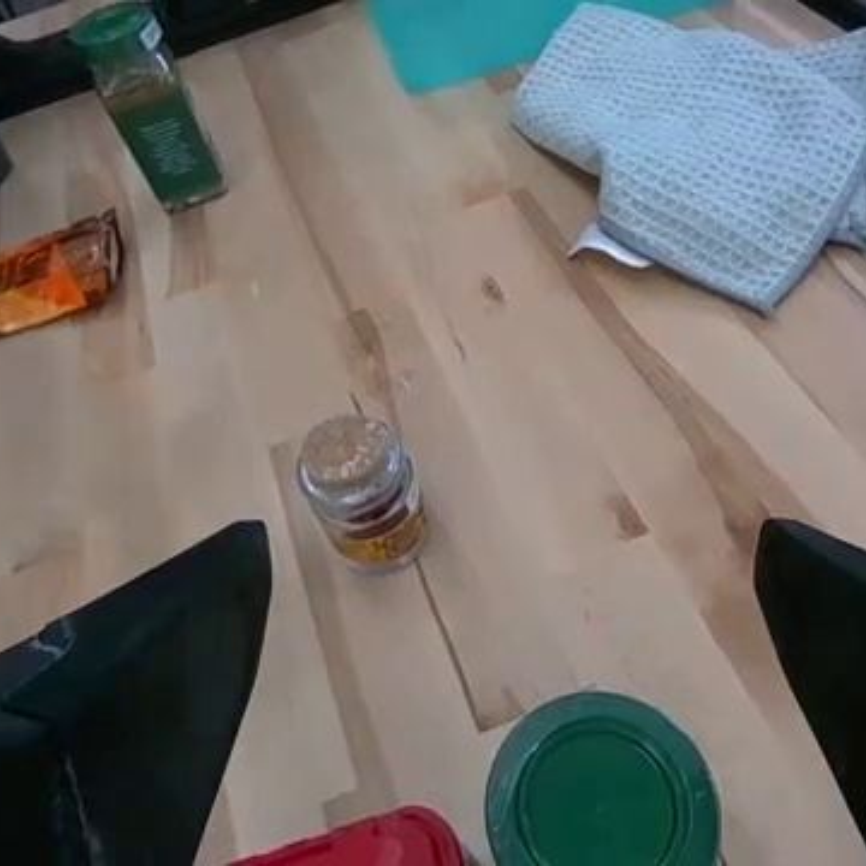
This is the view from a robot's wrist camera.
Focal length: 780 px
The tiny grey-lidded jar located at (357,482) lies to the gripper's left.
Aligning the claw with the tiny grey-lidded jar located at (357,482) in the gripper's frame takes 46 mm left and 55 mm down.
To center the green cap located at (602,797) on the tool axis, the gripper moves 16 mm right and 62 mm down.
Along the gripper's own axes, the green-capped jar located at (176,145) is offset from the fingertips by 177 mm left, 51 mm up and 384 mm forward.
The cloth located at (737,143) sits 347 mm from the gripper's fingertips.
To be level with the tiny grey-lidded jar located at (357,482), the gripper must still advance 148 mm.
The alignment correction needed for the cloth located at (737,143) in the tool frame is 127 mm right and 53 mm up.
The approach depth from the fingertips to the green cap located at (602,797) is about 18 mm.
